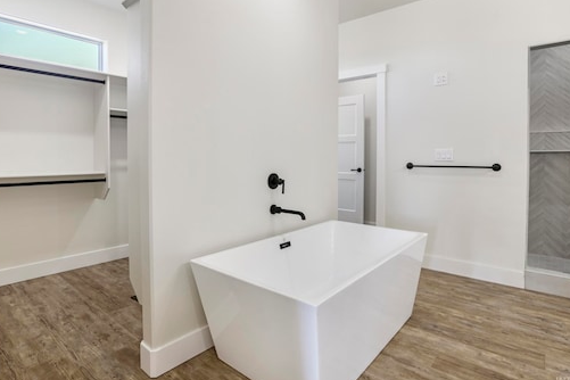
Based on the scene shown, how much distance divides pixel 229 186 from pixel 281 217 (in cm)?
57

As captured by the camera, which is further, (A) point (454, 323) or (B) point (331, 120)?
(B) point (331, 120)

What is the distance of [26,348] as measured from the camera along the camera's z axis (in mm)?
1874

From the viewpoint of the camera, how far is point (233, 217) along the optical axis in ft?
6.72

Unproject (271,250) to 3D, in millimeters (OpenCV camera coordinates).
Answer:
(-93, 383, 2080)

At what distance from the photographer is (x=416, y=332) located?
214cm

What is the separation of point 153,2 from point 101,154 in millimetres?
2081

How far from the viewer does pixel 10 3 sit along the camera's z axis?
269 cm

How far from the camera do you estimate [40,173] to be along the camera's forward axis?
2.90 meters

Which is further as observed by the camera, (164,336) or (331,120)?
(331,120)

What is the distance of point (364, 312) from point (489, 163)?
7.19 feet

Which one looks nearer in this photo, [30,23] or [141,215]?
[141,215]

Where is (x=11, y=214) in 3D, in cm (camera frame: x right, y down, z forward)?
(-244, 21, 282)

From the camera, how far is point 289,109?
96.1 inches

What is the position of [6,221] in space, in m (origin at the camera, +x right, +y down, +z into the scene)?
(-2.46, 0.27, 2.79)

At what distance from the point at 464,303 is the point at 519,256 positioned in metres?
0.77

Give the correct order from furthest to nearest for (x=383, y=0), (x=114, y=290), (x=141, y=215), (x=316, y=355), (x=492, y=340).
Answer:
(x=383, y=0) > (x=114, y=290) > (x=492, y=340) > (x=141, y=215) > (x=316, y=355)

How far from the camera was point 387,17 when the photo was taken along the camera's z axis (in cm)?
348

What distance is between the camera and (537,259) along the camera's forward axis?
10.9 ft

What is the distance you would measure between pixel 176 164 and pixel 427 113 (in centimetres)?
265

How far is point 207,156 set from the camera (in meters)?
1.87

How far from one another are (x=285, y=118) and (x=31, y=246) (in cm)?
263

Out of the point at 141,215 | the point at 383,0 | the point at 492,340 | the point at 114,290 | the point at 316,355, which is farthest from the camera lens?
the point at 383,0
